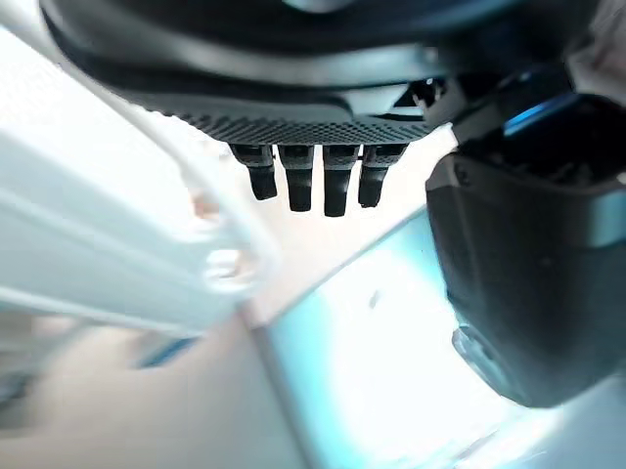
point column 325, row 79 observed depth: 5.3 centimetres.
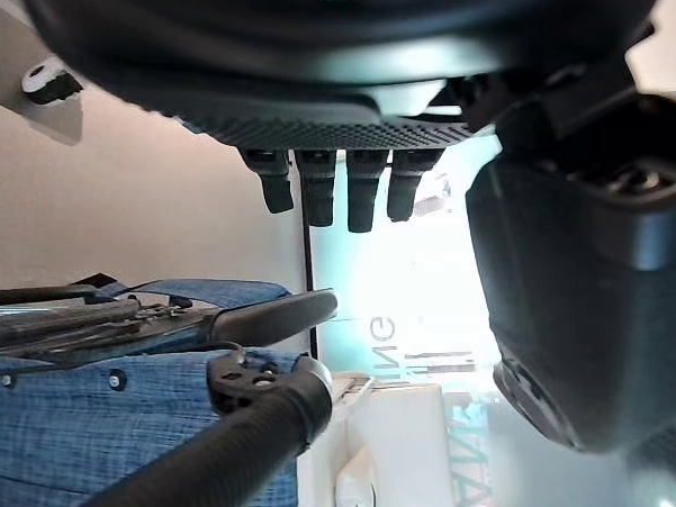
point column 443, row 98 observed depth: 6.3 centimetres.
